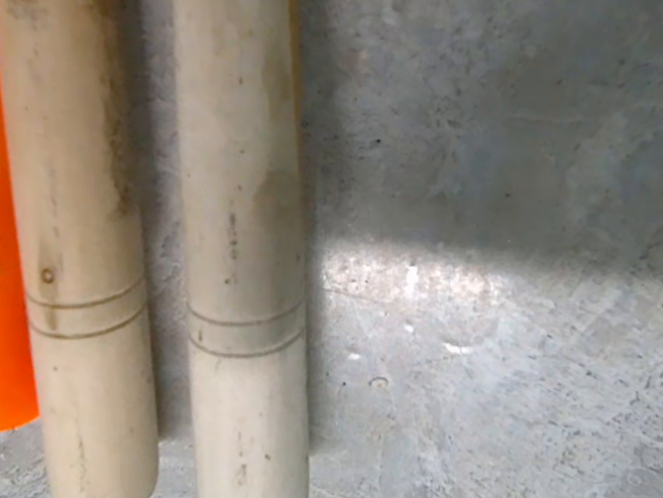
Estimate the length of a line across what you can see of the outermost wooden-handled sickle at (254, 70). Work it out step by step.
Actual size ≈ 2.1 cm
Edge pixels: (175, 73), (299, 69)
Size in the image = √((299 - 175)² + (73 - 69)²) = 124 px
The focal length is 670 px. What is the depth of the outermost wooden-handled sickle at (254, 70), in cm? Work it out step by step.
Distance = focal length × actual size / size in the image = 670 × 2.1 / 124 = 11.3 cm
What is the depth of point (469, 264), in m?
0.14
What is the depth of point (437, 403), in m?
0.15
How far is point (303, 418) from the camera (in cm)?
13.5
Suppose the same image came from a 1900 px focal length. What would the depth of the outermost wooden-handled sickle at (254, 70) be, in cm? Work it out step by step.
Distance = focal length × actual size / size in the image = 1900 × 2.1 / 124 = 32.2 cm
